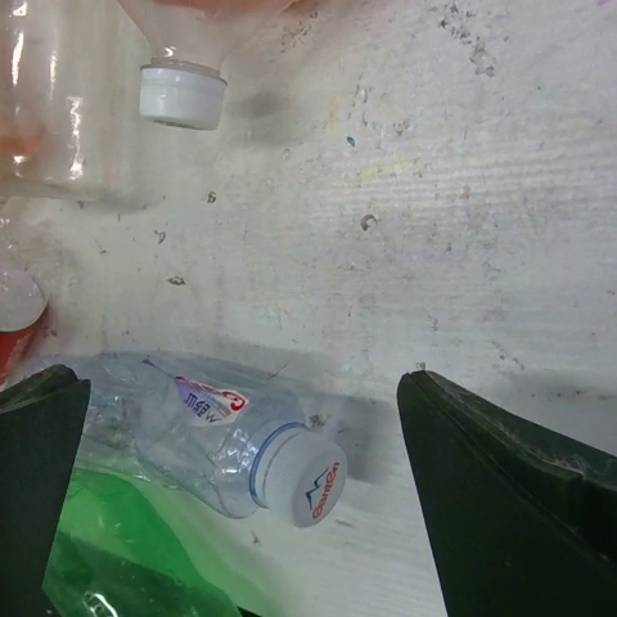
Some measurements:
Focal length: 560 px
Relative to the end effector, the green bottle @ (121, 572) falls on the left.
